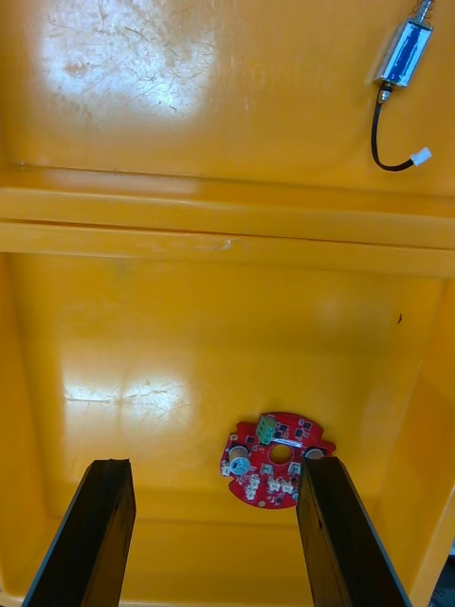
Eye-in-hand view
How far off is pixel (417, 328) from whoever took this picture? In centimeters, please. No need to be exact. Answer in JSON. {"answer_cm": 27}
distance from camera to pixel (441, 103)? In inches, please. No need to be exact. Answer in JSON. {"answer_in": 9}
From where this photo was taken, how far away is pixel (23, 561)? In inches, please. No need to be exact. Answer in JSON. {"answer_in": 12}
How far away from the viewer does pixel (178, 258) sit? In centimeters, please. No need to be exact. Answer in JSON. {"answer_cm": 18}
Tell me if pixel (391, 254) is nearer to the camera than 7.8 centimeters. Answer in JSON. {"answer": false}
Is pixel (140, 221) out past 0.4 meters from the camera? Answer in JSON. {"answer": false}
